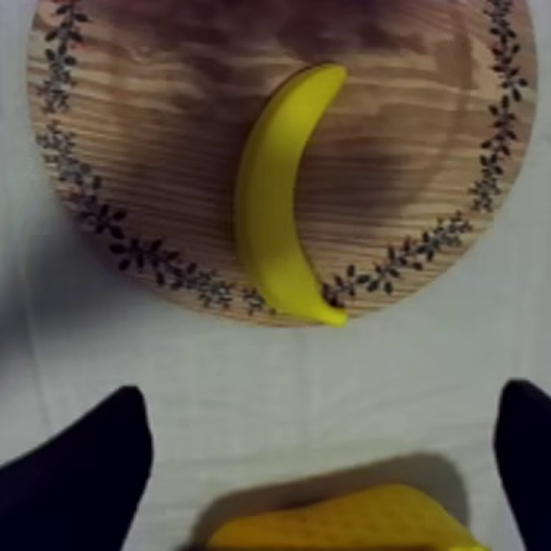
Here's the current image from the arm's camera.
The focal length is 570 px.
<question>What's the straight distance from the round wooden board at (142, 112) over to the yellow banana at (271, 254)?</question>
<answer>10.5 cm.</answer>
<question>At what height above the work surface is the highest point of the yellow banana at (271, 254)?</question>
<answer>3.8 cm.</answer>
